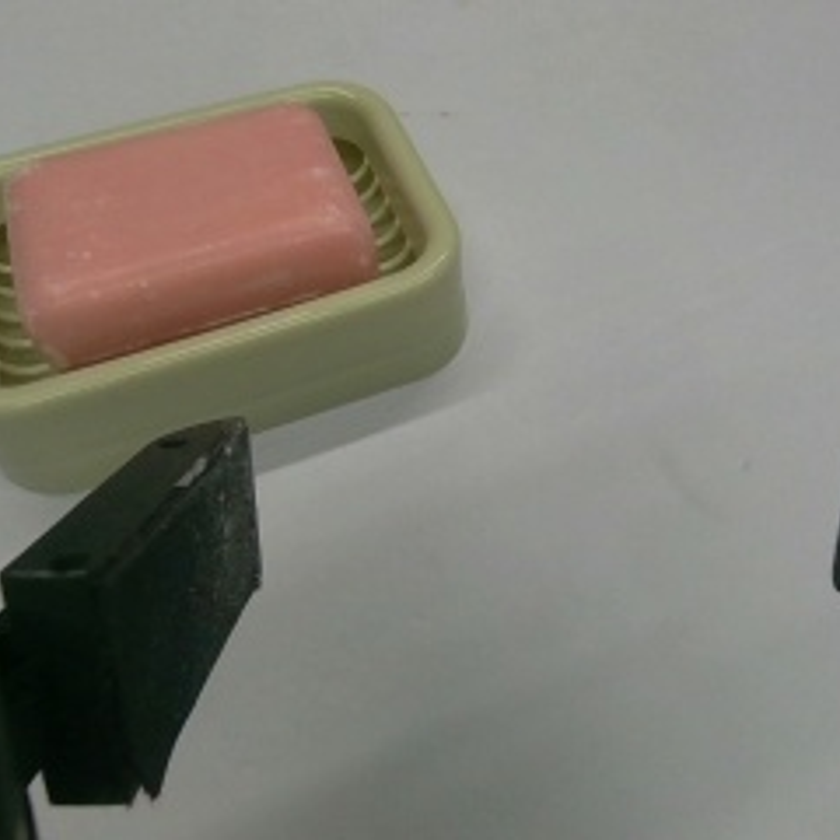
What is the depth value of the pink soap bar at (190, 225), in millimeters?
165 mm.

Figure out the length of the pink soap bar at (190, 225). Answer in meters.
0.073 m.

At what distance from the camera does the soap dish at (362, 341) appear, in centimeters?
18.0 cm.

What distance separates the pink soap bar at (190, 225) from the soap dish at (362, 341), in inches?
1.8 in.

